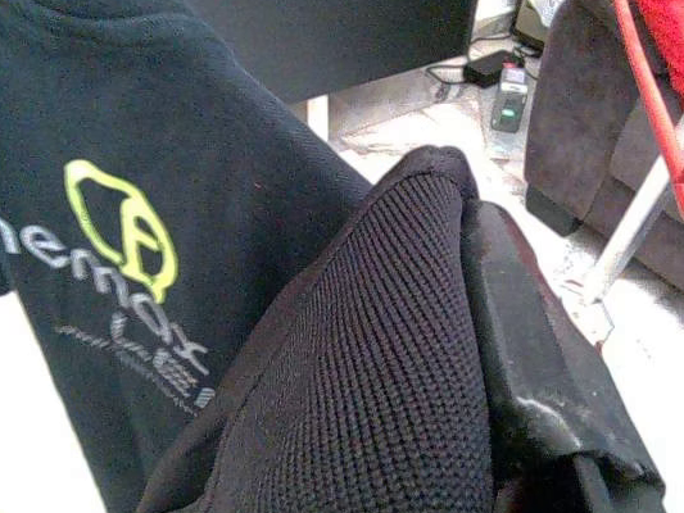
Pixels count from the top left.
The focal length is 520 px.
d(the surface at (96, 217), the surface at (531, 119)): 102.5 centimetres
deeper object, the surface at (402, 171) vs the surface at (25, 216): the surface at (25, 216)
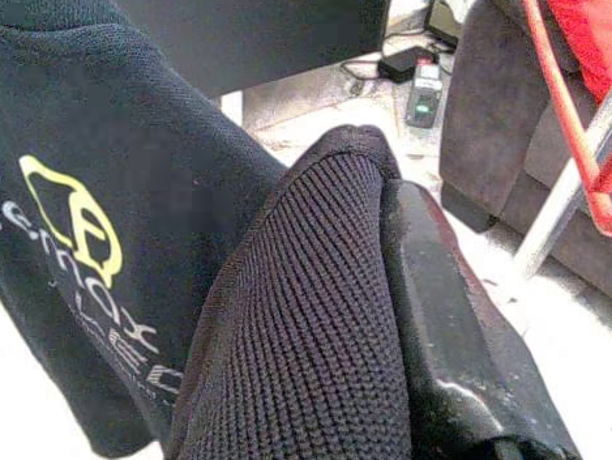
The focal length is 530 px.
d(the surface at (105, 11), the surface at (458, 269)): 12.8 centimetres
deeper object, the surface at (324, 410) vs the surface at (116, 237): the surface at (116, 237)
